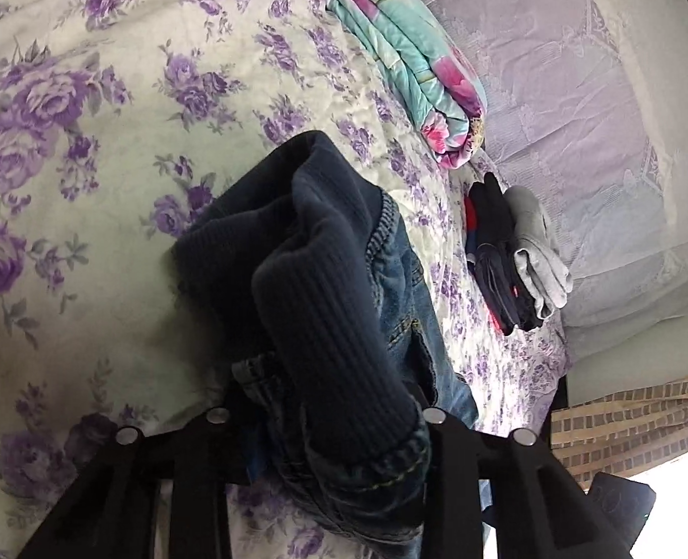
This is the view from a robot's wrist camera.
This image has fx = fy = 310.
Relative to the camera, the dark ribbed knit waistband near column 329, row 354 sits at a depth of 64 mm.
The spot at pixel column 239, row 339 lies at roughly 97 mm from the camera.
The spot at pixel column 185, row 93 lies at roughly 107 mm from the camera.
